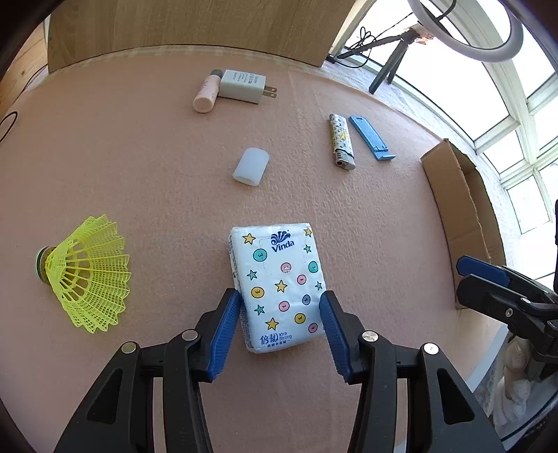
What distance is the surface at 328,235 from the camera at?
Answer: 17.4 cm.
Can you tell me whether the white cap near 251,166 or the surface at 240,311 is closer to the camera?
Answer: The surface at 240,311.
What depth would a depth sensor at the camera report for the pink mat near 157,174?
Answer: 14.2 cm.
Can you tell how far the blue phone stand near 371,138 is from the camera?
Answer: 24.4 cm.
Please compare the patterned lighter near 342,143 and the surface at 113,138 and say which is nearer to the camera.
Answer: The surface at 113,138.
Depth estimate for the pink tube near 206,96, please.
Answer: 15.7 cm.
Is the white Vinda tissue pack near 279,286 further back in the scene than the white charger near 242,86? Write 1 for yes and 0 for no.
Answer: 0
